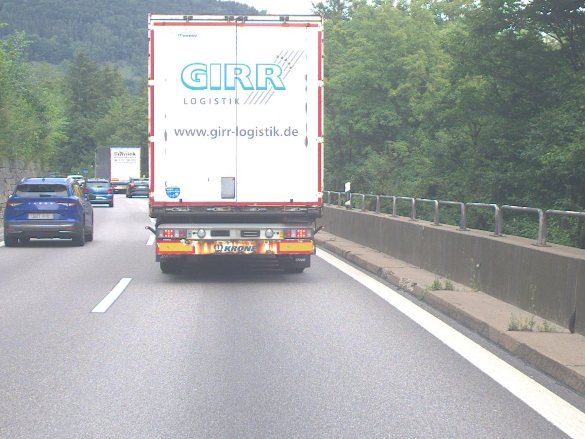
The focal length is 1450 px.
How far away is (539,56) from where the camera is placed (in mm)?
37174

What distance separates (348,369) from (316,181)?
864 centimetres

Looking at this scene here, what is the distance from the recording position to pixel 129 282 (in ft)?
72.0

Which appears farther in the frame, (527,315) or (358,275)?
(358,275)

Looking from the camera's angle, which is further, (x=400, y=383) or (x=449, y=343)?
(x=449, y=343)

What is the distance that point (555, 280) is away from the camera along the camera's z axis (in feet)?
49.0

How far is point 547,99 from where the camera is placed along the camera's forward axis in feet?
125

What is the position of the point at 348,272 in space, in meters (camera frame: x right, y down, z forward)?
(0.96, 0.89, 24.65)

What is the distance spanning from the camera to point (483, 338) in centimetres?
1443

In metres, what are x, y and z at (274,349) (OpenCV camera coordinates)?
(-0.17, 1.20, 13.45)

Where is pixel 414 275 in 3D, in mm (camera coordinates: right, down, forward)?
(1861, 850, 22166)

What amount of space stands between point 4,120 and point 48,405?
37093 millimetres

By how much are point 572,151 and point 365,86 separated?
3925cm

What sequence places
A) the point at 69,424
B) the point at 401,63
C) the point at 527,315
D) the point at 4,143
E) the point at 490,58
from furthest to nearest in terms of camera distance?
the point at 401,63 → the point at 4,143 → the point at 490,58 → the point at 527,315 → the point at 69,424

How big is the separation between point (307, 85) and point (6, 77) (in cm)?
2403

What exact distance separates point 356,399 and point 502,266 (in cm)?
780

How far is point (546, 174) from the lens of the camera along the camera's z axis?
37.5 meters

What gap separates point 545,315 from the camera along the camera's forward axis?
608 inches

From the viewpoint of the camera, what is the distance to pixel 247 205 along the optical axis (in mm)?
20442

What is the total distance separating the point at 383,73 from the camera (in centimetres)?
6520

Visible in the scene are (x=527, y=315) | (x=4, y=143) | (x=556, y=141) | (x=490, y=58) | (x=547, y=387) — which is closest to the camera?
(x=547, y=387)

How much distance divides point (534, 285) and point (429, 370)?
4107 millimetres

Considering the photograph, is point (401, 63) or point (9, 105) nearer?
point (9, 105)
